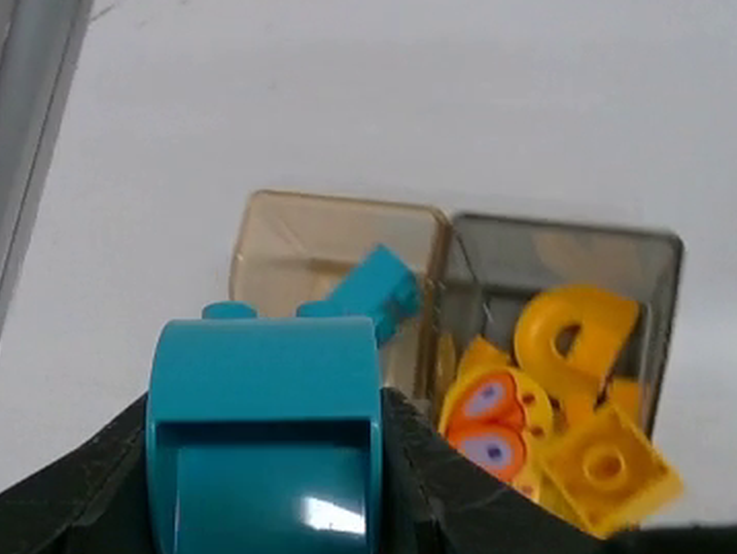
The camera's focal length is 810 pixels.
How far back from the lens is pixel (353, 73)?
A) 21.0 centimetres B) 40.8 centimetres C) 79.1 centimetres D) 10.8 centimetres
B
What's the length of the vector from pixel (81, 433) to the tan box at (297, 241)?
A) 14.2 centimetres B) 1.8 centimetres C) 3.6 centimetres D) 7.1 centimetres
A
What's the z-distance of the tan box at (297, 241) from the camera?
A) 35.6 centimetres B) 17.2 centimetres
A
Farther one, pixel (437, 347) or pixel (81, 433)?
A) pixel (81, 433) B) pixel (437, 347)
A
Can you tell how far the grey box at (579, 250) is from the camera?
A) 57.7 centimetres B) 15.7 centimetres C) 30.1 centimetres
C
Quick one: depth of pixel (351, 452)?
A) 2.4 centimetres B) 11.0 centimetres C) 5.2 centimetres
B
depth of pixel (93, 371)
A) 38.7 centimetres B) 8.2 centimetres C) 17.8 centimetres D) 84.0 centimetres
A
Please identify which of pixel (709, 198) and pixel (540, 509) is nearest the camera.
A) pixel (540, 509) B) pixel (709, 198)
A
